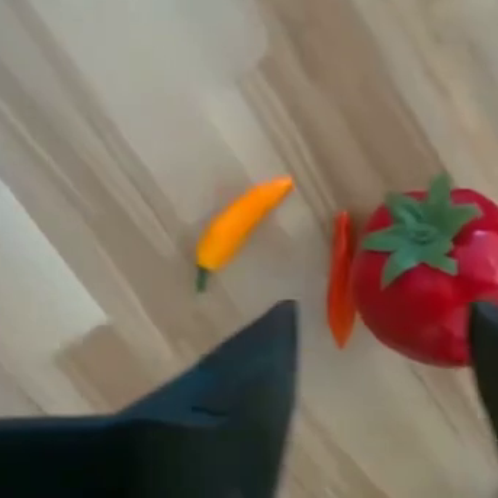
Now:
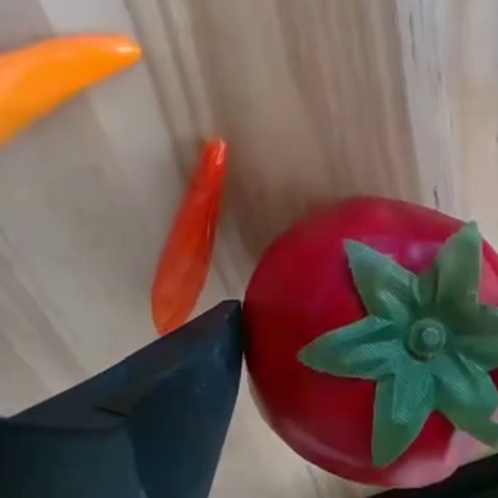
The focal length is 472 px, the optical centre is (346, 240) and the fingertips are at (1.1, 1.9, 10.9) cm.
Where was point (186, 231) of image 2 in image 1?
[338, 271]
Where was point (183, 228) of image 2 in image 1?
[336, 270]
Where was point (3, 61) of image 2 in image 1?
[234, 205]
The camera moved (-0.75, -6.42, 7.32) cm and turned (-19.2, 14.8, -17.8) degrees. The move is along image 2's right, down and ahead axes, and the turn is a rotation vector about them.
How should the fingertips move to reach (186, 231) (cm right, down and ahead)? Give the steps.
Match in image 1: (338, 271)
Lens distortion: small
With the camera's turn undone = (338, 271) rotated by (19.2, -14.8, 17.8) degrees = (227, 85)
Shift in y = 85 − 231 = -146 px
Pixels from centre = 85 − 240 = -155 px
Depth = (focal length × move down − pixels from centre × move ahead) / shift = (472 × (-6.42) − (-155) × 7.32) / (-146) = (-3030.24 − (-1134.6)) / (-146) = -1895.64 / (-146) = 13.0 cm
Right of the camera = (x − centre x) × depth / focal length = (186 − 346) × 13.0 / 472 = -4.4 cm
Down from the camera = (y − centre y) × depth / focal length = (231 − 240) × 13.0 / 472 = -0.2 cm
Offset = (right, down, depth) − fingertips = (-4.4, -0.2, 13.0) − (1.1, 1.9, 10.9) = (-5.5, -2.1, 2.1) cm
Between the fingers? no
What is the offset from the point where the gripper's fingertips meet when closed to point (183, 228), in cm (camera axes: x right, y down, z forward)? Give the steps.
Match in image 1: (336, 270)
Lens distortion: small
With the camera's turn undone = (336, 270) rotated by (19.2, -14.8, 17.8) degrees = (225, 83)
Shift in y = 83 − 228 = -145 px
Pixels from centre = 83 − 240 = -157 px
Depth = (focal length × move down − pixels from centre × move ahead) / shift = (472 × (-6.42) − (-157) × 7.32) / (-145) = (-3030.24 − (-1149.24)) / (-145) = -1881 / (-145) = 13.0 cm
Right of the camera = (x − centre x) × depth / focal length = (183 − 346) × 13.0 / 472 = -4.5 cm
Down from the camera = (y − centre y) × depth / focal length = (228 − 240) × 13.0 / 472 = -0.3 cm
Offset = (right, down, depth) − fingertips = (-4.5, -0.3, 13.0) − (1.1, 1.9, 10.9) = (-5.6, -2.2, 2.1) cm
Between the fingers? no
